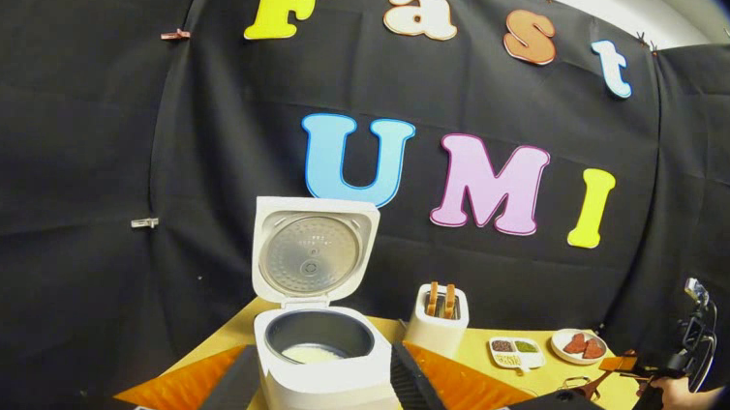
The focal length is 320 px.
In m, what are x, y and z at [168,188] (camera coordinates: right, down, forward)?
(-0.646, -0.066, 0.876)

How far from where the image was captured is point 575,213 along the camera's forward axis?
820mm

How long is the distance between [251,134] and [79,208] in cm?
57.7

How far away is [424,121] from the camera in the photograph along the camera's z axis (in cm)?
89.3

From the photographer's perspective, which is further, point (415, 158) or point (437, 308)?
point (415, 158)

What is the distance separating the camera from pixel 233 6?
32.16 inches

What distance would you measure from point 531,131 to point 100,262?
1.38m

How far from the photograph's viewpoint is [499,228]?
88.7cm

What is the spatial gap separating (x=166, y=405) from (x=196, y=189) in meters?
0.96

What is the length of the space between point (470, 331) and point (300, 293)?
542mm

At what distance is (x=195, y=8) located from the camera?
0.80 meters

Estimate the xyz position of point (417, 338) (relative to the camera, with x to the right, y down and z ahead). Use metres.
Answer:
(0.127, 0.337, 0.628)

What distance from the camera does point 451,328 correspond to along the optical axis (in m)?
0.60

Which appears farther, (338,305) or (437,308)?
(338,305)

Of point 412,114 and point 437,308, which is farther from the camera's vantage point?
point 412,114

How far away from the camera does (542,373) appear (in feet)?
1.86

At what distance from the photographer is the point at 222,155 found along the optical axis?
87.2 centimetres
